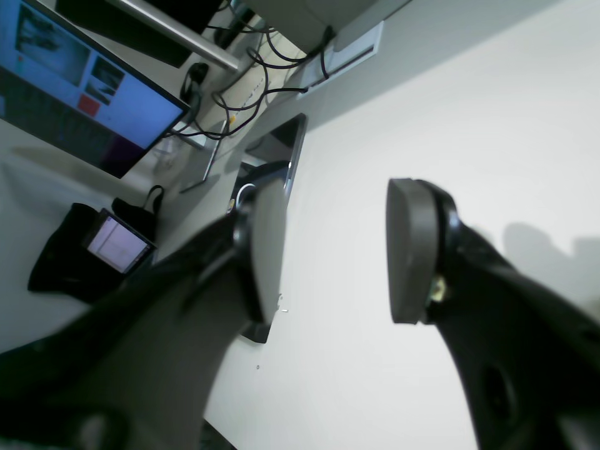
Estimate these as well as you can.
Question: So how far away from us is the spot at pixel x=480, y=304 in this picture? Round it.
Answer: 7 centimeters

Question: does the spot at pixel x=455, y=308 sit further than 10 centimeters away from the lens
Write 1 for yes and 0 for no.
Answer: 0

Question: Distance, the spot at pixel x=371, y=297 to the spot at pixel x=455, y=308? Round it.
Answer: 32 centimeters

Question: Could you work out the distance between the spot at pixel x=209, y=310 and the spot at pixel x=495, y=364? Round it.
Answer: 7 centimeters

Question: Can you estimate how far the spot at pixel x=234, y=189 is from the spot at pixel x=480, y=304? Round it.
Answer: 83 centimeters

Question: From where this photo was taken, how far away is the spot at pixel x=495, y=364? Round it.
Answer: 7 centimeters

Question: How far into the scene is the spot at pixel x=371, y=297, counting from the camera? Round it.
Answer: 39 centimeters

